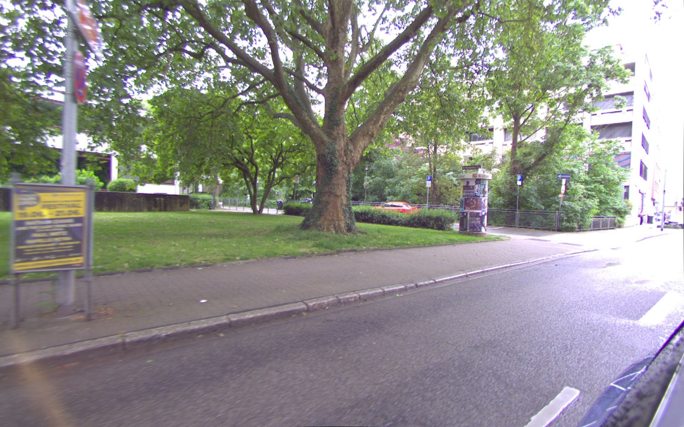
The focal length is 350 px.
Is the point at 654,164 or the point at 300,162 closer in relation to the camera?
the point at 300,162

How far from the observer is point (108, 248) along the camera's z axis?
787 centimetres

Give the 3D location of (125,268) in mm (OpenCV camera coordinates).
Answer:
(-3869, 1042, 6459)

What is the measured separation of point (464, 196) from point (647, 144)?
4258 cm

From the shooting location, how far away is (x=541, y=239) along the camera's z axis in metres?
16.5

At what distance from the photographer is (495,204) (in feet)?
90.6

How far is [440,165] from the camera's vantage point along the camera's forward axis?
33.8 m

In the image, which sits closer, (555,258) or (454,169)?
(555,258)

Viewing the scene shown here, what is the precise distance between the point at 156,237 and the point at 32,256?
674 cm

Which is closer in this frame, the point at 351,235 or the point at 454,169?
the point at 351,235

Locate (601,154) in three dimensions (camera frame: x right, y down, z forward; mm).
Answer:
(21648, -4343, 28990)

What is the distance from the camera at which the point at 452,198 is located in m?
30.4

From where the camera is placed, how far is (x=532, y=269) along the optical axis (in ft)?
29.3

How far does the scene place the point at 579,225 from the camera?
2186 centimetres

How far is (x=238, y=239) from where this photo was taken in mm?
10165

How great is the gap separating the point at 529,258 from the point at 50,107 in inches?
594

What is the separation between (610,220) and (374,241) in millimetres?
24686

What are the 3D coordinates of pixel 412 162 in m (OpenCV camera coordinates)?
(6.36, -3.86, 29.84)

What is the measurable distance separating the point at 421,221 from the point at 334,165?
11226 mm

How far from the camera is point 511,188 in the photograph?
2487 centimetres

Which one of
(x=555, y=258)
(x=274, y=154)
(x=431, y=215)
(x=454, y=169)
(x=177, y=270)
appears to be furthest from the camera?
(x=454, y=169)

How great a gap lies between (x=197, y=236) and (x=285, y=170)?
19.6m

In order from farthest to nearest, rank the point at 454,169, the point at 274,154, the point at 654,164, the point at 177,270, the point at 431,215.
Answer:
the point at 654,164 > the point at 454,169 > the point at 274,154 > the point at 431,215 > the point at 177,270
